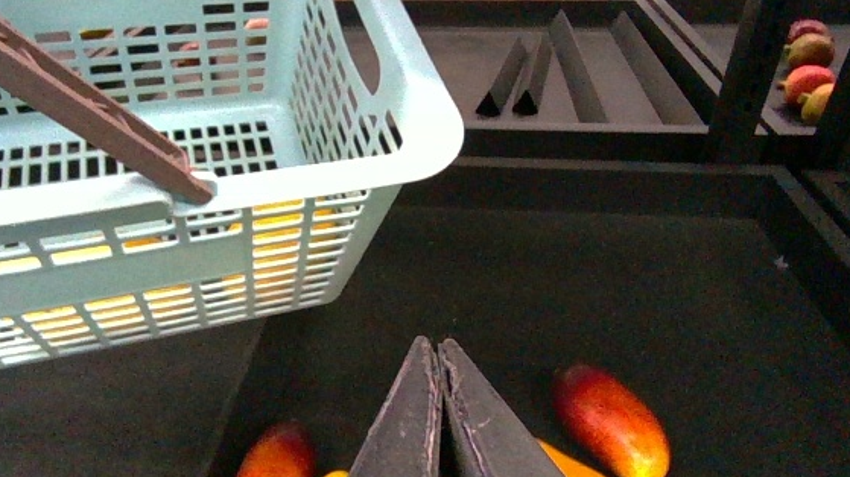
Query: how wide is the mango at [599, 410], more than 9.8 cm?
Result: no
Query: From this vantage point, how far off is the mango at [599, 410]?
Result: Roughly 503 mm.
